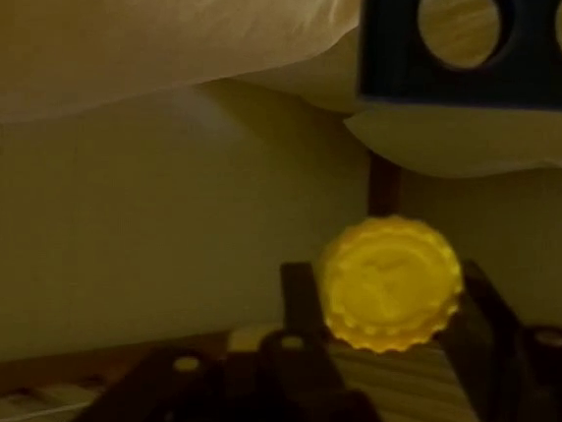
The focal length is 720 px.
- From the spot at pixel [230, 265], how far is the round yellow plastic disc near [391, 284]? A rough figure will do.
- 1.6 m
- From the spot at pixel [311, 217], how far is the spot at pixel [76, 375]? A rough figure will do.
- 0.8 m
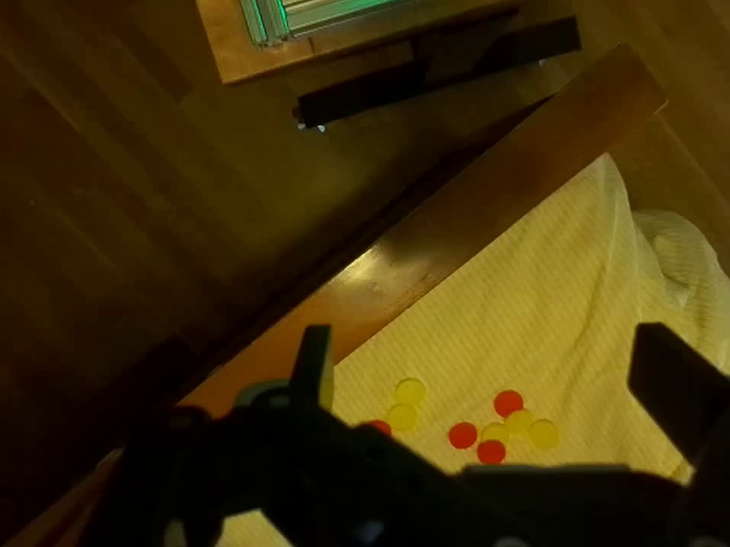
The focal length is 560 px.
- From the wooden bed rail near [378, 276], how far is the spot at pixel [427, 135]? A rough figure will do.
- 0.9 m
- From the spot at pixel [445, 447], how far is the spot at pixel [677, 188]? A rough figure will do.
- 1.0 m
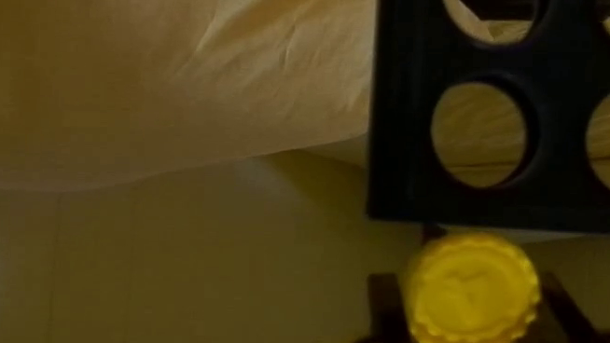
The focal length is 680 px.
- From the spot at pixel [467, 256], how far is the spot at pixel [338, 285]? A rough figure will do.
- 1.7 m
- From the spot at pixel [601, 268], how far is the yellow disc near [472, 294]? A rough figure will do.
- 1.8 m
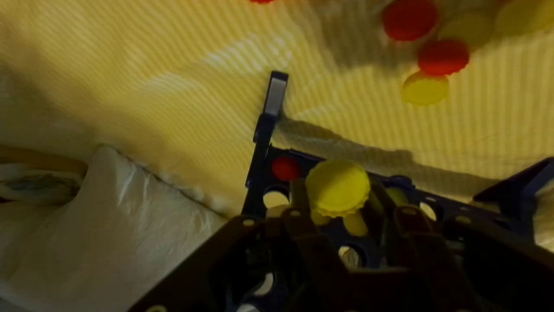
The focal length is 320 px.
- From the spot at pixel [186, 27], how far is the spot at pixel [73, 32]? A rough figure will do.
- 0.1 m
- From the spot at pixel [330, 222], how far is the spot at pixel [64, 183]? A rough figure will do.
- 0.5 m
